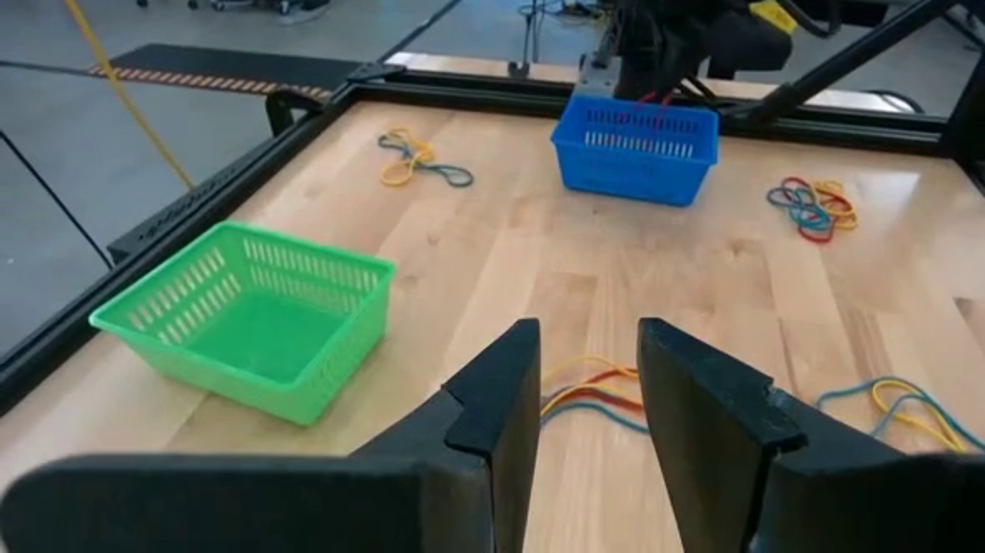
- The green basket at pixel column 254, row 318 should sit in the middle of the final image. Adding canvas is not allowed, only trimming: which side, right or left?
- right
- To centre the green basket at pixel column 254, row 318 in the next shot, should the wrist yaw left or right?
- left
